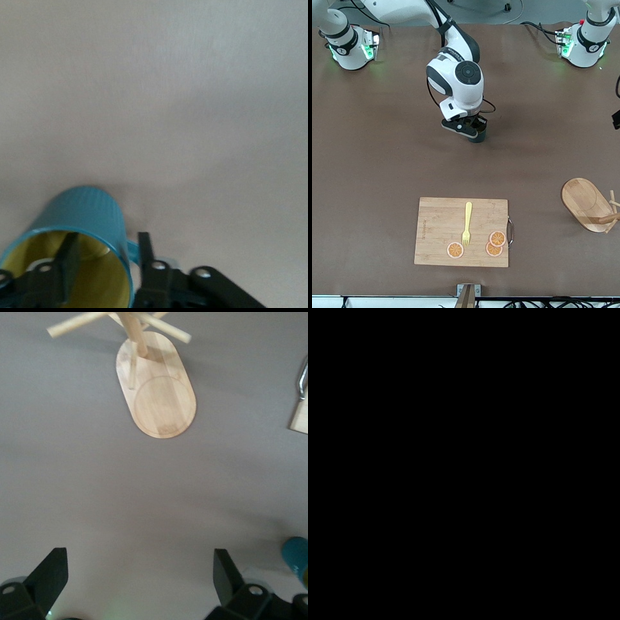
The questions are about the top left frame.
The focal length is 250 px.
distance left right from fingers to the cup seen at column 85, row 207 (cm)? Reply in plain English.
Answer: In the left-right direction, the cup seen at column 85, row 207 is displaced from the claw by 1.7 centimeters to the left.
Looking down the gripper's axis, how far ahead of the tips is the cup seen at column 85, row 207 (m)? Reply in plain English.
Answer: The remaining forward travel before the fingers are even with the cup seen at column 85, row 207 is 0.016 meters.
